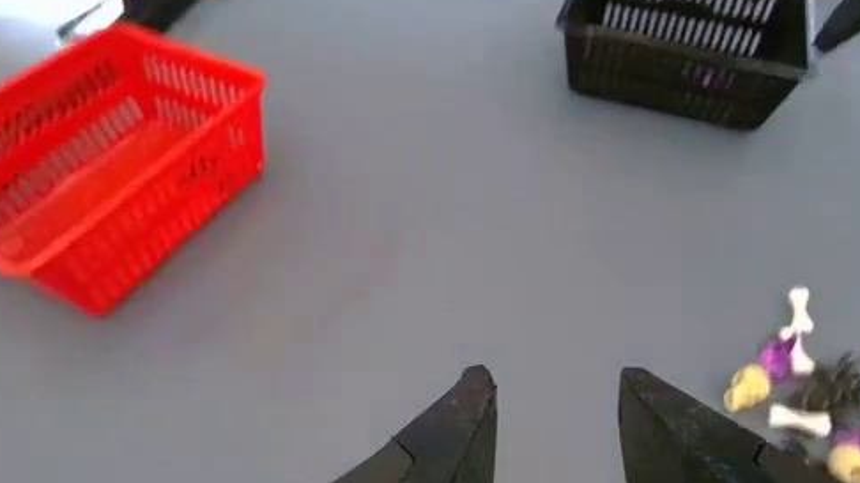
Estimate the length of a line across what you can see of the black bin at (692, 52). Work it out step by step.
True size ≈ 14.8 cm
Opposite edges: (565, 40), (810, 59)
Size in pixels = √((810 - 565)² + (59 - 40)²) = 246 px
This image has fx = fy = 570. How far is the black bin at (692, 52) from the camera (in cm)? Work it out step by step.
Distance from the camera = focal length × true size / size in pixels = 570 × 14.8 / 246 = 34.3 cm
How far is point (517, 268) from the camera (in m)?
0.302
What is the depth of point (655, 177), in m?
0.346
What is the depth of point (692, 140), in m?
0.366
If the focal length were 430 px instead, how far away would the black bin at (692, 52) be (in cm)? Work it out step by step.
Distance from the camera = focal length × true size / size in pixels = 430 × 14.8 / 246 = 25.9 cm
